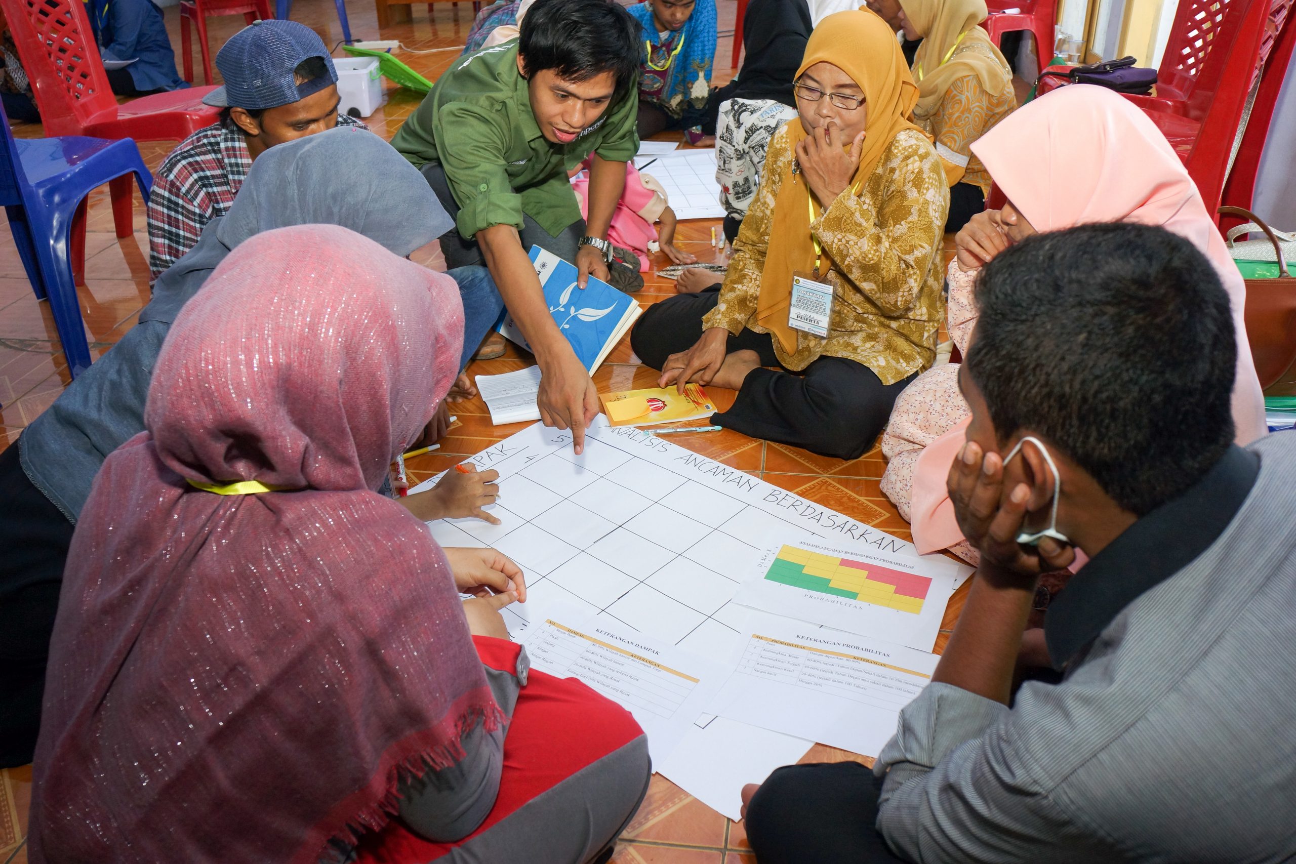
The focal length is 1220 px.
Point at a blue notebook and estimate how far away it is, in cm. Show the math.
Pixel: (579, 310)
Opposite edges: (531, 263), (622, 336)
Size in the image = √((622 - 531)² + (336 - 263)²) = 117 px
True size ≈ 20.3 cm
Distance = focal length · true size / size in the image = 1220 · 20.3 / 117 = 211.7 cm
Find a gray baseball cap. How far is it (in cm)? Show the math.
Pixel: (269, 65)
Opposite edges: (202, 98), (323, 45)
Size in the image = √((323 - 202)² + (98 - 45)²) = 132 px
True size ≈ 21.2 cm
Distance = focal length · true size / size in the image = 1220 · 21.2 / 132 = 195.9 cm
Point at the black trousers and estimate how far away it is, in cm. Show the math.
Pixel: (778, 397)
Opposite edges: (638, 321), (879, 430)
Size in the image = √((879 - 638)² + (430 - 321)²) = 265 px
True size ≈ 43.6 cm
Distance = focal length · true size / size in the image = 1220 · 43.6 / 265 = 200.7 cm
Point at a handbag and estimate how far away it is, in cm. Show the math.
Pixel: (1112, 75)
Opposite edges: (1044, 72), (1155, 79)
Size in the image = √((1155 - 1044)² + (79 - 72)²) = 111 px
True size ≈ 26.0 cm
Distance = focal length · true size / size in the image = 1220 · 26.0 / 111 = 285.8 cm
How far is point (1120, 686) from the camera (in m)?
1.027
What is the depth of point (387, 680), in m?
1.140
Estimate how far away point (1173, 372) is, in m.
1.039
